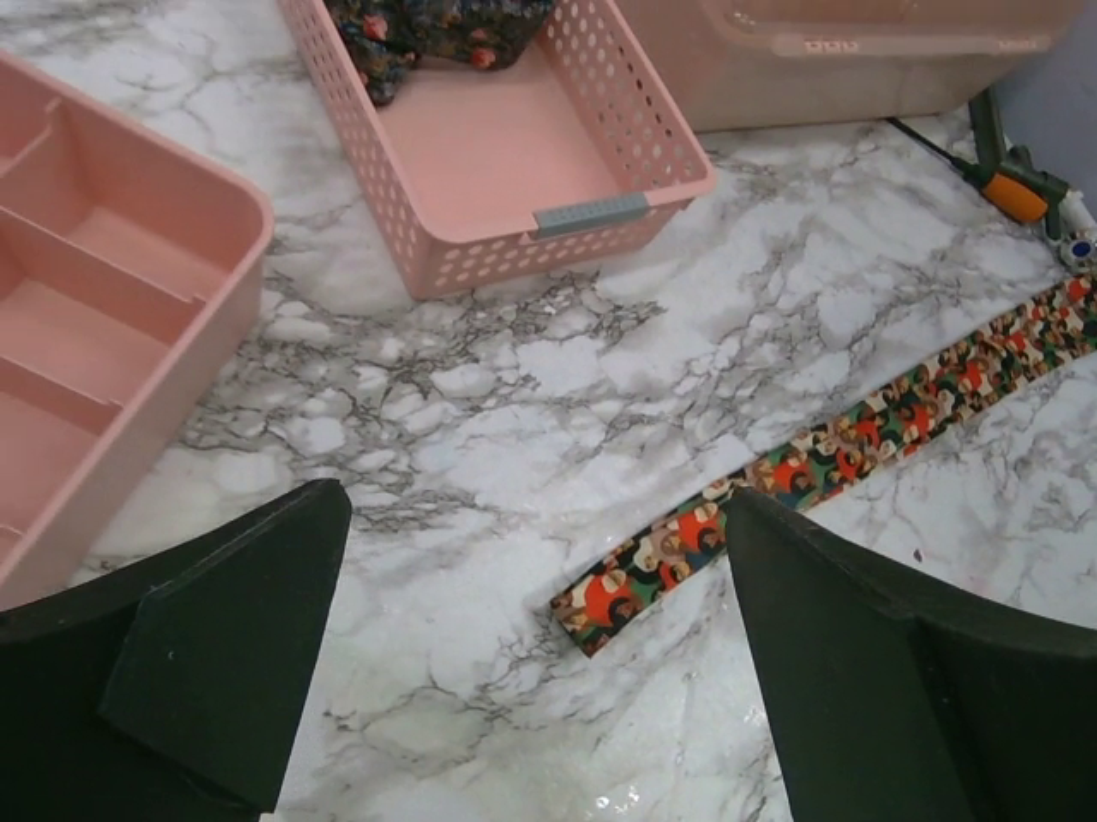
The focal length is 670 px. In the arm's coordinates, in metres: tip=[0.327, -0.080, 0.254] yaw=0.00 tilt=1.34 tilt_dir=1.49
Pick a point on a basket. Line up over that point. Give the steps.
Basket: pixel (554, 161)
Going straight down, the gripper lands at: (403, 641)
Offset right in the picture ~ 0.079 m
Offset up in the picture ~ 0.348 m
Picture right, in the arm's axes = (cos(yaw), sin(yaw)) = (cos(0.00), sin(0.00)) = (1.000, 0.000)
Picture up, in the arm's axes = (-sin(yaw), cos(yaw)) = (0.000, 1.000)
Move = offset right * picture right + offset up * picture up = 0.079 * (1.000, 0.000) + 0.348 * (0.000, 1.000) = (0.079, 0.348) m
New position = tip + move = (0.327, -0.080) + (0.079, 0.348) = (0.406, 0.268) m
Length of the move = sqrt(0.079**2 + 0.348**2) = 0.357 m
Lined up before the move (within 0.02 m)? 0.357 >= 0.02, so no
